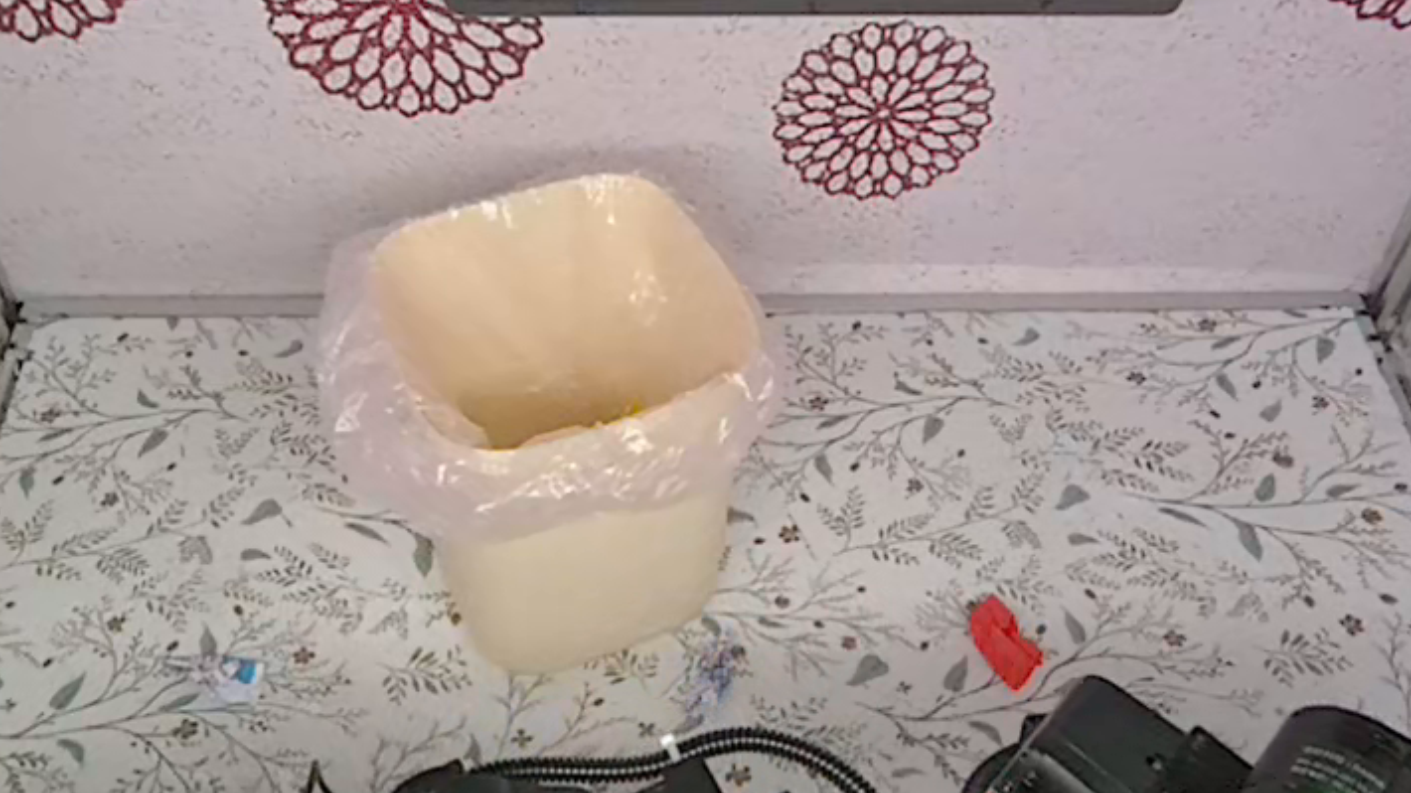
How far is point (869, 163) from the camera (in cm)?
119.0
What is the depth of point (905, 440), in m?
1.154
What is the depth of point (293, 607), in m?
1.053
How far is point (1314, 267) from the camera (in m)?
1.259
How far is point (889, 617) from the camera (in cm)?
104.6
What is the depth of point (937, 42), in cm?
110.3
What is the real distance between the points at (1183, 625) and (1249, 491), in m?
0.145
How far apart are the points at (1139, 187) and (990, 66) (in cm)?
18.0
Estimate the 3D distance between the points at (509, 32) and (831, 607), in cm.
47.9
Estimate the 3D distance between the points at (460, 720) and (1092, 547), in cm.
47.5
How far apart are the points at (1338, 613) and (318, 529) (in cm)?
73.8
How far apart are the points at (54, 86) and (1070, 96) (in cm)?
76.9
